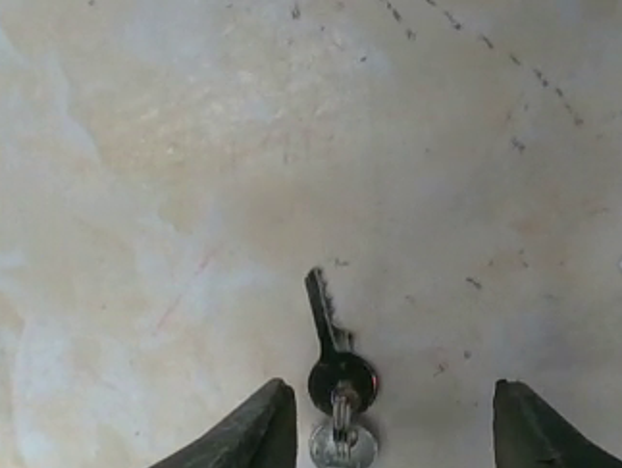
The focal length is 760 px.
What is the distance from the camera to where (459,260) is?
150mm

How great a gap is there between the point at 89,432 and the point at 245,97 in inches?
3.21

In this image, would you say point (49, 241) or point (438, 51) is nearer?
point (438, 51)

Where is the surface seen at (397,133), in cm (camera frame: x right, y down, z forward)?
(1.7, -1.9, 14.6)

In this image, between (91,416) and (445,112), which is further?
(91,416)

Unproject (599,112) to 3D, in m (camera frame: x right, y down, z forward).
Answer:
(0.055, -0.023, 0.140)

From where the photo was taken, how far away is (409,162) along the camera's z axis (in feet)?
0.483

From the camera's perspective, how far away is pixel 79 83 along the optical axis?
0.154 meters

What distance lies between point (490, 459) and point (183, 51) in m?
0.104

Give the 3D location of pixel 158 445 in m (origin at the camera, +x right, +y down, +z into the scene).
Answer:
(-0.033, 0.047, 0.169)

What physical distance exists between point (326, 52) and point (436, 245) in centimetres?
4.2

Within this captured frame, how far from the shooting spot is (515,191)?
0.477 feet

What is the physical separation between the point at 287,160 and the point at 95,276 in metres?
0.047

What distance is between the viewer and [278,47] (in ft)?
0.480

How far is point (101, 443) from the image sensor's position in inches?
6.74

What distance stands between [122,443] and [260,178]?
2.68 inches

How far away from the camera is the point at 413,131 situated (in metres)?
0.146

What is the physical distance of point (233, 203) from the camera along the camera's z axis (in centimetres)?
15.4

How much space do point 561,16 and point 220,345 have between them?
94 mm

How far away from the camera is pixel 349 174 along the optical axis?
0.149 m

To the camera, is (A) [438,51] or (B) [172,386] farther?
(B) [172,386]
